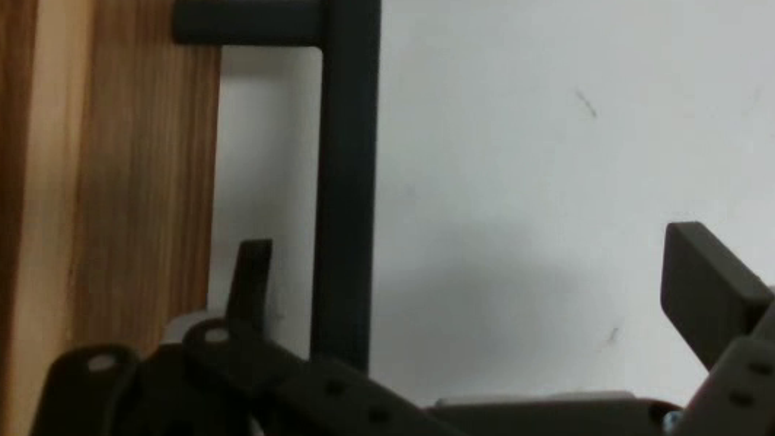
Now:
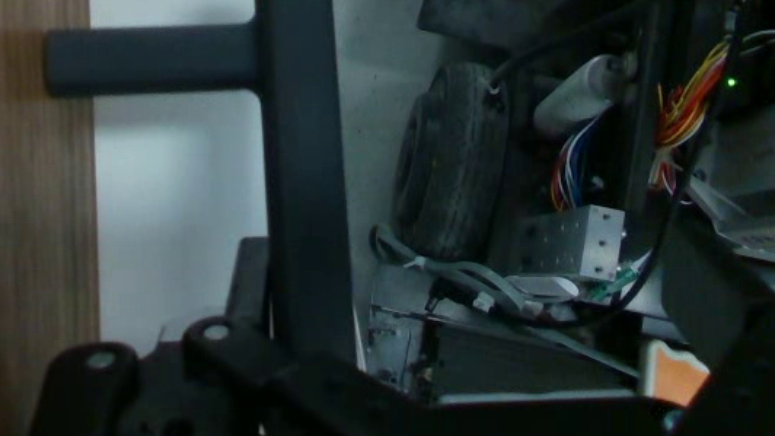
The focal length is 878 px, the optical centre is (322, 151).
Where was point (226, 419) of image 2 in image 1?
moved
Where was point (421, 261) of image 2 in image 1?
out of view
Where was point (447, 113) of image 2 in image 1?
out of view
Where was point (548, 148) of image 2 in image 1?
out of view
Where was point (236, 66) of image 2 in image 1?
moved
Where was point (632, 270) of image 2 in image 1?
out of view
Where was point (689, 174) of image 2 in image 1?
out of view
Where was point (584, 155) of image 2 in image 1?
out of view
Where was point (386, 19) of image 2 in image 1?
out of view
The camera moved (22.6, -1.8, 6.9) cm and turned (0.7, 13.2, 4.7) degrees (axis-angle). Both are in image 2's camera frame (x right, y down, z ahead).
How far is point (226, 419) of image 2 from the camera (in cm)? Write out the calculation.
Match in image 1: it moved, so can't triangulate
Depth ≈ 12.7 cm
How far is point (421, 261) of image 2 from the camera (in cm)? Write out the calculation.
Match in image 1: out of view, so can't triangulate
Depth ≈ 64.6 cm
